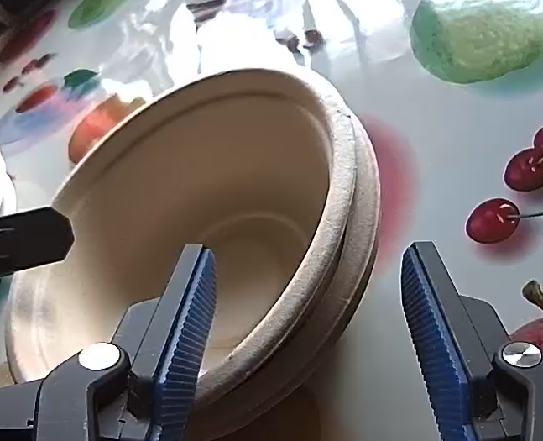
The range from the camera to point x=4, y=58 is 494 mm.
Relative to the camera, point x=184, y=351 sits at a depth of 93 mm.
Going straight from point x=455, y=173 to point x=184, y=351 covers 130 mm.
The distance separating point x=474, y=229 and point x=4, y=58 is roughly 519 mm.
